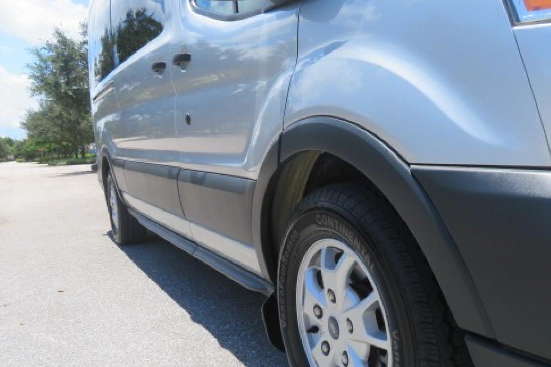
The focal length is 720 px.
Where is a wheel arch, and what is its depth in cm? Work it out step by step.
Pixel: (383, 175)
Opposite edges: (271, 147), (492, 327)
Size in the image = √((492 - 271)² + (327 - 147)²) = 285 px
Physical size ≈ 67.4 cm
Distance = focal length · physical size / size in the image = 720 · 67.4 / 285 = 170.3 cm
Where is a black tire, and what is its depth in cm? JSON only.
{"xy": [415, 331], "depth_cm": 158.0}
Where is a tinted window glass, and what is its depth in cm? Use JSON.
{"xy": [102, 33], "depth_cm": 427.8}
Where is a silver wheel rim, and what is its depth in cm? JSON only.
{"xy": [344, 329], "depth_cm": 183.9}
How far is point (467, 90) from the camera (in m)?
1.46
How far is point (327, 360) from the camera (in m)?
1.91
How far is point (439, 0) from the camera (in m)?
1.51
